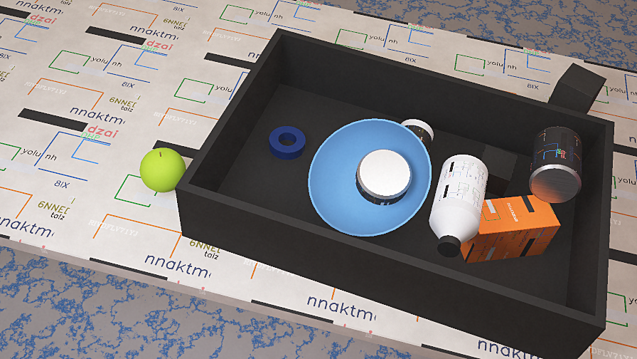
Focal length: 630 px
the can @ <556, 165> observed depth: 92 centimeters
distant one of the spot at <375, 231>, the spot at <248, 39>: The spot at <248, 39>
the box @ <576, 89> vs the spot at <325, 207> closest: The spot at <325, 207>
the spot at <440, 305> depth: 88 centimeters
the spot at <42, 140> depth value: 108 centimeters
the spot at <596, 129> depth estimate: 105 centimeters
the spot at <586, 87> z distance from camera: 115 centimeters
